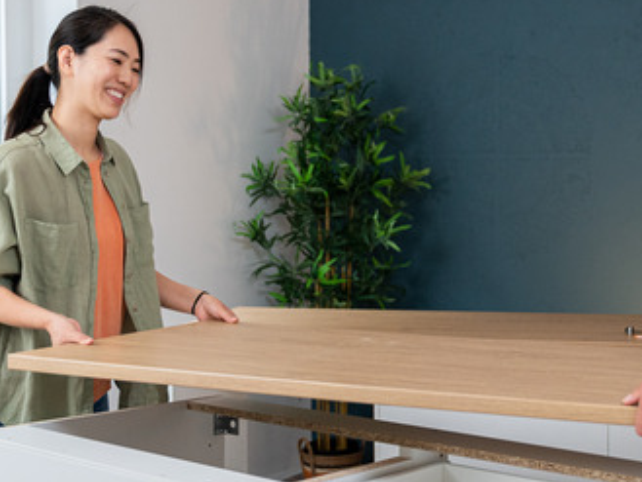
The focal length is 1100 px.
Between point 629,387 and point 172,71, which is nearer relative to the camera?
point 629,387

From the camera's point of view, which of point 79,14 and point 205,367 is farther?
point 79,14

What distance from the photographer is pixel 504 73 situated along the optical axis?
15.3 ft

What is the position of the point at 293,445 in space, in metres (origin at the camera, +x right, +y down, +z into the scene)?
(-0.12, 0.93, 5.03)

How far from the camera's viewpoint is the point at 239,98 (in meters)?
4.86

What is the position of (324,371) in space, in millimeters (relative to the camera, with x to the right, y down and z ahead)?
(7, 189, 1603)

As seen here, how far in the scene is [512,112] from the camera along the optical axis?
4.65 m

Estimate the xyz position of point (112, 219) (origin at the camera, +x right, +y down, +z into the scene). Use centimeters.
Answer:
(-45, -5, 247)

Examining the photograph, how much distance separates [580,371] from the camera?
4.93 ft

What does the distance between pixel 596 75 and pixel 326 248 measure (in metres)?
1.34

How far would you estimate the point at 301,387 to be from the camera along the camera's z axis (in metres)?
1.52

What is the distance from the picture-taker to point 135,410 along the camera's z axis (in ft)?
7.03

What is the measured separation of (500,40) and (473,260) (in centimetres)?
96

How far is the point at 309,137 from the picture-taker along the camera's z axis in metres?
4.77

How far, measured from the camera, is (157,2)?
175 inches

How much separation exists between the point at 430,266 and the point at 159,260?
47.6 inches

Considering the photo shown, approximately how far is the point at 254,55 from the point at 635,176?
176 cm

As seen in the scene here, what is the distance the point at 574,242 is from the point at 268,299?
1.42 m

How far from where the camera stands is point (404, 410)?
3045 millimetres

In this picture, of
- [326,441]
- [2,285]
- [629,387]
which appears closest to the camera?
[629,387]

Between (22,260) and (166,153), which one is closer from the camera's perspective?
(22,260)

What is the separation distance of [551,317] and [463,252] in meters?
2.42

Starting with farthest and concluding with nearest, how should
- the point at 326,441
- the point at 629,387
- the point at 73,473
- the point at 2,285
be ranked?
the point at 326,441
the point at 2,285
the point at 73,473
the point at 629,387
